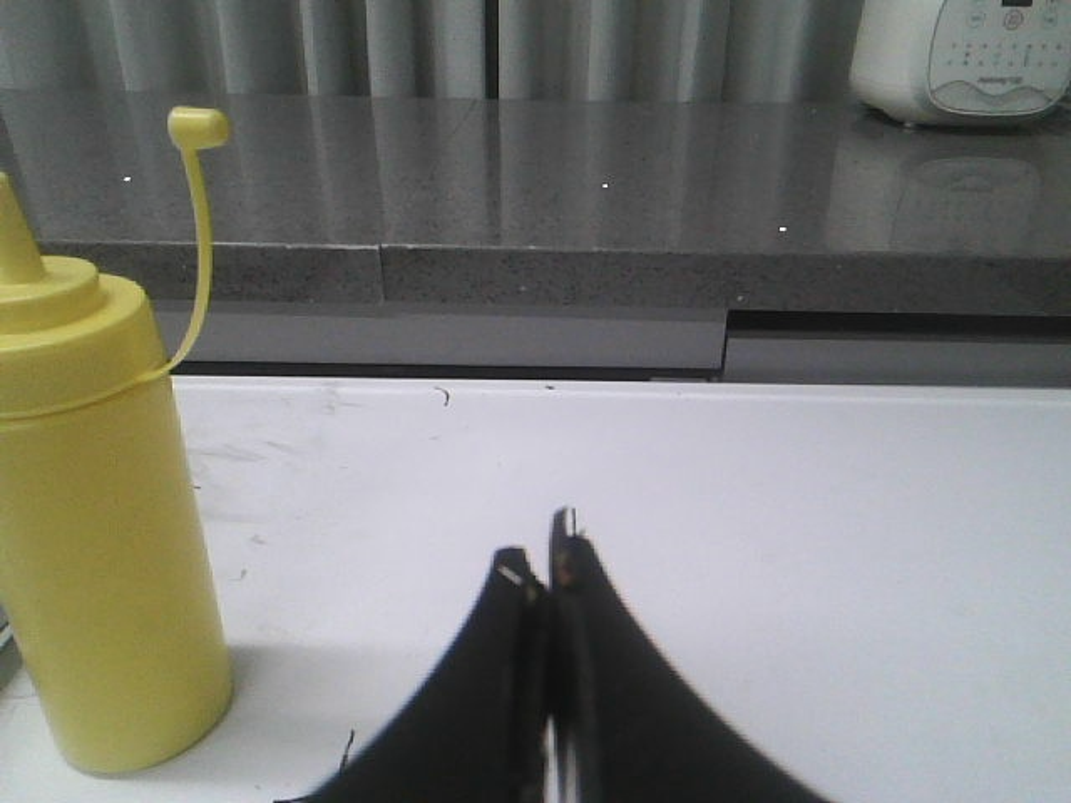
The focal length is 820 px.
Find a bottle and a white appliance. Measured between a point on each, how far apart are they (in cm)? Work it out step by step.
Bottle: pixel (101, 536), depth ≈ 24.6 cm
White appliance: pixel (963, 57), depth ≈ 81.4 cm
Difference across the image ≈ 66.0 cm
Depth difference = 81.4 - 24.6 = 56.8 cm
Distance = √(difference across the image² + depth difference²) = √(66.0² + 56.8²) = 87.1 cm
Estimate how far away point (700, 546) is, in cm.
40.4
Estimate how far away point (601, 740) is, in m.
0.068
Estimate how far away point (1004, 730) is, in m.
0.307
